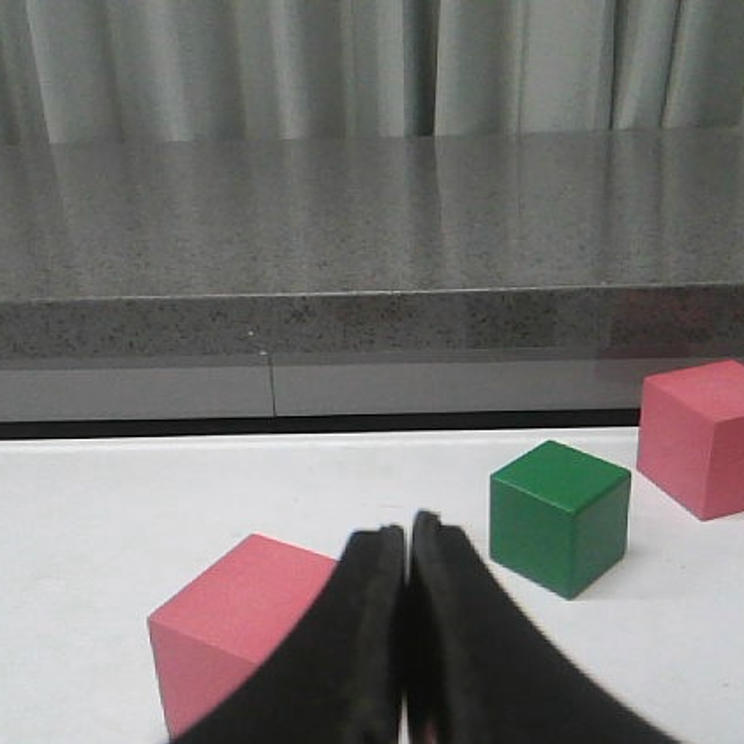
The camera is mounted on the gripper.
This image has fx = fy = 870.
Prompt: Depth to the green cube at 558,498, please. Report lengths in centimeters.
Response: 39.3 centimeters.

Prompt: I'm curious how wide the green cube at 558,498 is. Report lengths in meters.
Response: 0.072 meters.

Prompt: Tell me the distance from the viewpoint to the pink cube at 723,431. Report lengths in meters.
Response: 0.440 meters.

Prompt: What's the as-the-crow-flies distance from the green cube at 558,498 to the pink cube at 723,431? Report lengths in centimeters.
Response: 10.6 centimeters.

